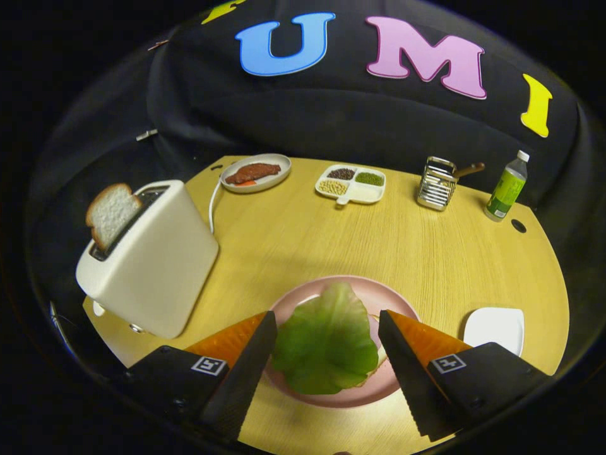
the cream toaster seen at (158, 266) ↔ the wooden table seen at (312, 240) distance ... 24.3 cm.
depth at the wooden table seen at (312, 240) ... 34.9 cm.
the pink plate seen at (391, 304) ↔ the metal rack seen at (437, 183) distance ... 31.7 cm.
